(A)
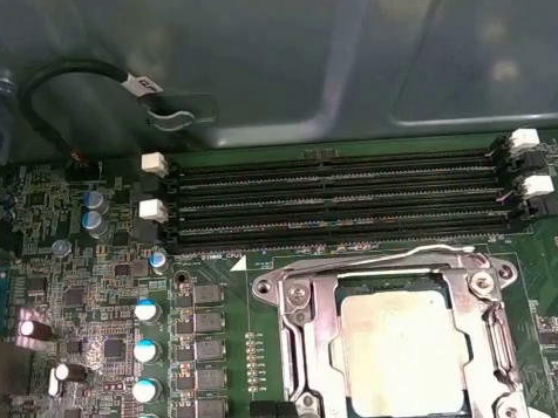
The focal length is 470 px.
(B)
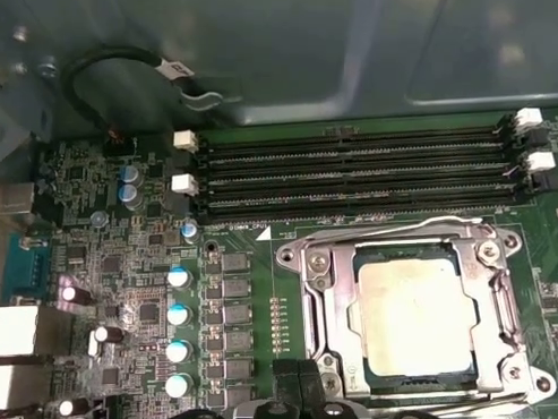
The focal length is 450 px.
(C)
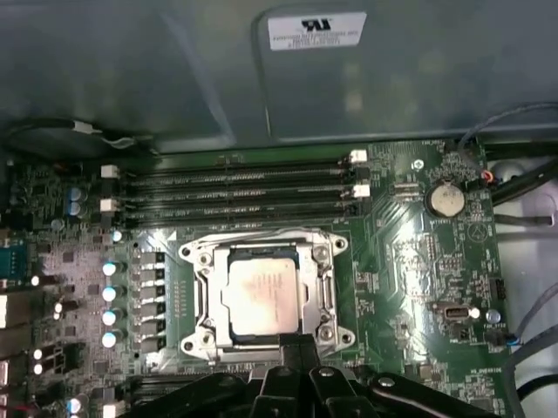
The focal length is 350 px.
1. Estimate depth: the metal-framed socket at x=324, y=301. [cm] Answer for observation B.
17.9
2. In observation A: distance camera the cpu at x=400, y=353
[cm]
16.5
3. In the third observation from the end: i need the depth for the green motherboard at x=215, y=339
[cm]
17.0
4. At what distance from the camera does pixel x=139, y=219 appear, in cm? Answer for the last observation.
21.3
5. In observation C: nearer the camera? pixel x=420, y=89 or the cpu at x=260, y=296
pixel x=420, y=89
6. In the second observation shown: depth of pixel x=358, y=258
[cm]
18.6
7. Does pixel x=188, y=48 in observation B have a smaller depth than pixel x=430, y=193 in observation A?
Yes.
